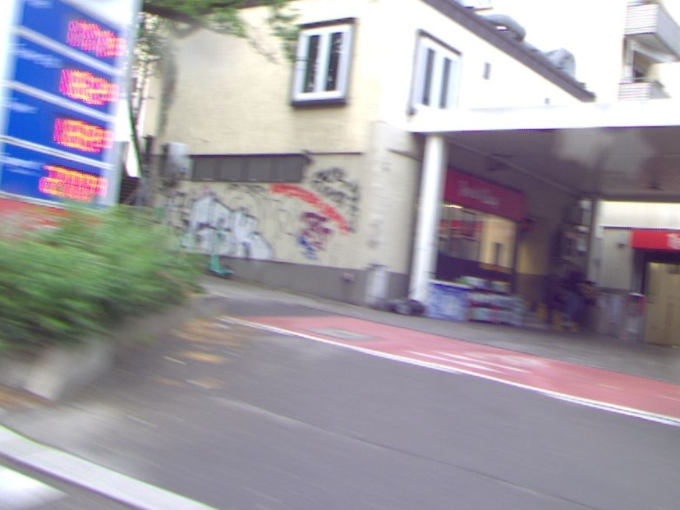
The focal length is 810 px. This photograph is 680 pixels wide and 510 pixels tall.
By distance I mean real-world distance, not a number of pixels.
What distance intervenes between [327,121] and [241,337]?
9769 mm

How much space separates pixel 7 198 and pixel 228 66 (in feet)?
47.9

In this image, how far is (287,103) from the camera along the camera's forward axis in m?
20.4

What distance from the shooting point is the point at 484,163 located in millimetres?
21693

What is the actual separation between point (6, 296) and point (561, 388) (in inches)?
237

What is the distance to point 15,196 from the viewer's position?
26.8 feet

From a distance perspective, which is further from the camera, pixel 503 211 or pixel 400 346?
pixel 503 211

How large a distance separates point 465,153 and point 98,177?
1327cm

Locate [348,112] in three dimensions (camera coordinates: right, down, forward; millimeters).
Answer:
(248, -3212, 18981)

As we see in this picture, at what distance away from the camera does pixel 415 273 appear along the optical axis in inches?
743

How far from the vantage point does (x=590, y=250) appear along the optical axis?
25637 mm

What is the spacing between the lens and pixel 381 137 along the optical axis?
18.4 metres

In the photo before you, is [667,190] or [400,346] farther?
[667,190]

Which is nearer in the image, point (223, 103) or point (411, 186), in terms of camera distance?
point (411, 186)

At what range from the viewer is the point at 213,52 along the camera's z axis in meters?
22.5

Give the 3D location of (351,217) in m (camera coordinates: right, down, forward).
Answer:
(0.30, -0.83, 18.77)

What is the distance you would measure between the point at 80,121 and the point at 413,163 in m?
11.4

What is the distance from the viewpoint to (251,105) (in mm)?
21286

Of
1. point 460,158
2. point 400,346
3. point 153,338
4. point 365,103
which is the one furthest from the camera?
point 460,158

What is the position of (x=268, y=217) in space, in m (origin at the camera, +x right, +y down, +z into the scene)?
(-1.71, -0.90, 20.52)

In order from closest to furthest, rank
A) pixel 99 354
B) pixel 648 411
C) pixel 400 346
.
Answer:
pixel 99 354
pixel 648 411
pixel 400 346

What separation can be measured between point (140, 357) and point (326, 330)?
14.8ft

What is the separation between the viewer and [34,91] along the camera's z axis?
27.1 feet
